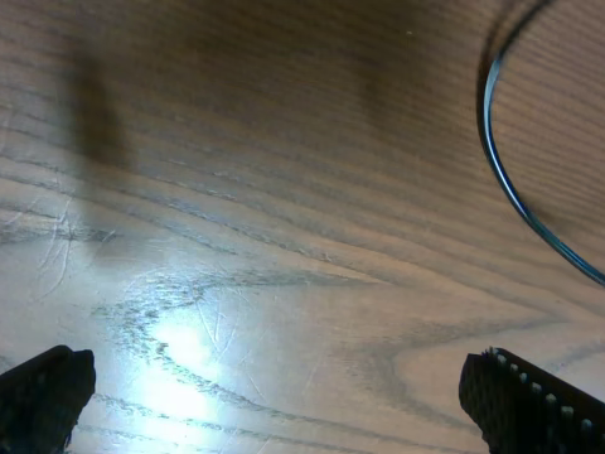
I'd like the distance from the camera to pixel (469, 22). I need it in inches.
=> 6.2 inches
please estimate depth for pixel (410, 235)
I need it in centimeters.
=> 17.8 centimeters
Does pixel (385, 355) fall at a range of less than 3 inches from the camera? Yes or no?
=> no
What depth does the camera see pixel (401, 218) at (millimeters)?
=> 175 millimeters
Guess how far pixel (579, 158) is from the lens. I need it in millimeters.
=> 191 millimeters
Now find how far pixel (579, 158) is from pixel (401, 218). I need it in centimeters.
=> 9.0 centimeters
